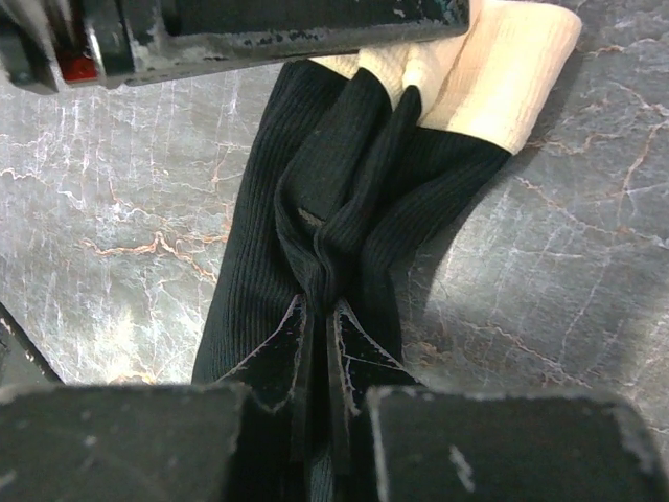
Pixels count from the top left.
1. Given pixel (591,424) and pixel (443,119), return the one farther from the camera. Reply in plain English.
As for pixel (591,424) and pixel (443,119), the farther away is pixel (443,119).
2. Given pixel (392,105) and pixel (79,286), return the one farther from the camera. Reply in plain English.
As for pixel (392,105) and pixel (79,286), the farther away is pixel (79,286).
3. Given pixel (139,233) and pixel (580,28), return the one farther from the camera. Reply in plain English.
As for pixel (139,233) and pixel (580,28), the farther away is pixel (139,233).
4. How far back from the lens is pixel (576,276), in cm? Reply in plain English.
Measured from the camera, pixel (576,276) is 11.8 centimetres away.
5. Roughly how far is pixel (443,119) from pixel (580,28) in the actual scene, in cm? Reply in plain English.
distance from pixel (443,119) to pixel (580,28) is roughly 3.9 centimetres
